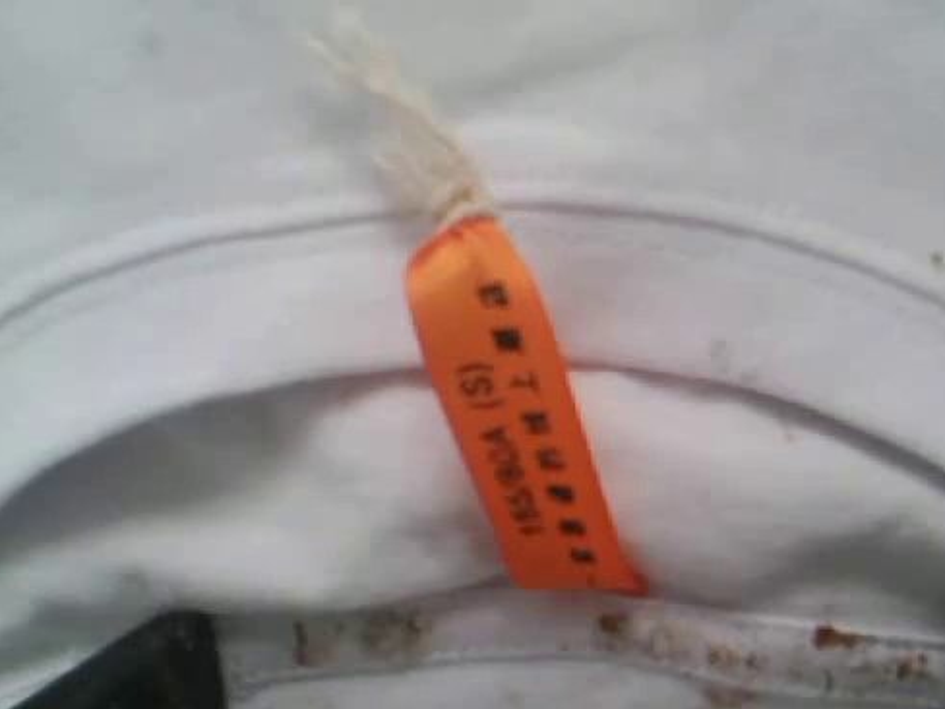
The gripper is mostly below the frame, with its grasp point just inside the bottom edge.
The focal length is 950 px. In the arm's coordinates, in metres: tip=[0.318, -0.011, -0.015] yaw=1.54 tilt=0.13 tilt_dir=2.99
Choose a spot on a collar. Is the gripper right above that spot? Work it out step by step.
Collar: at (742, 272)
Where the gripper would land: (594, 642)
Gap right in the picture ≈ 0.017 m
Gap up in the picture ≈ 0.051 m
Picture right, in the arm's axes = (cos(yaw), sin(yaw)) = (cos(1.54), sin(1.54)) = (0.031, 1.000)
Picture up, in the arm's axes = (-sin(yaw), cos(yaw)) = (-1.000, 0.031)
Move = gap right × picture right + gap up × picture up = 0.017 × (0.031, 1.000) + 0.051 × (-1.000, 0.031) = (-0.050, 0.019) m
New position = tip + move = (0.318, -0.011) + (-0.050, 0.019) = (0.268, 0.008) m
Length of the move = √((-0.050)² + 0.019²) = 0.053 m
Lined up (within 0.02 m)? 0.053 ≥ 0.02, so no
